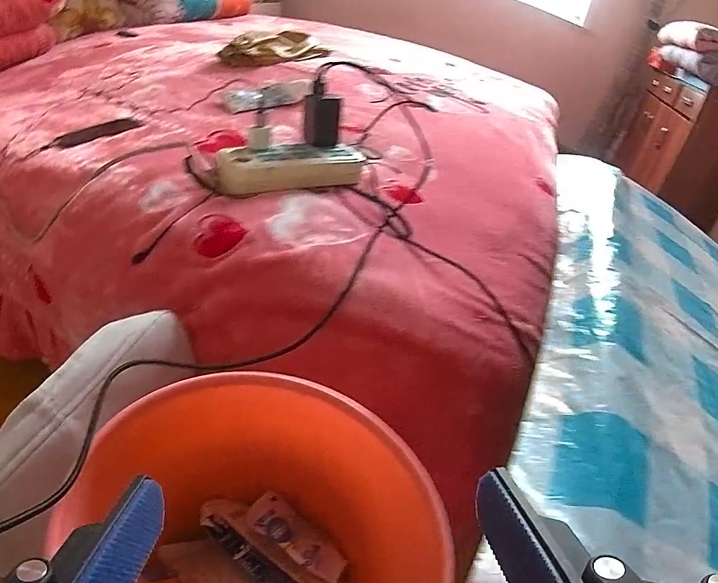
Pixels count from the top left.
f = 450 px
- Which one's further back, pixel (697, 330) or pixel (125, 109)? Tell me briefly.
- In this photo, of pixel (697, 330) and pixel (125, 109), the more distant one is pixel (125, 109).
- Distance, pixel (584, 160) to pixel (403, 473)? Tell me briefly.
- From pixel (584, 160) to pixel (403, 473) it is 48.9 cm.
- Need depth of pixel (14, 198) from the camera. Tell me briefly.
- In this image, the depth of pixel (14, 198) is roughly 45.1 cm.
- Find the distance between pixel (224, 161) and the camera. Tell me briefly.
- In camera coordinates, pixel (224, 161) has a depth of 46.7 cm.
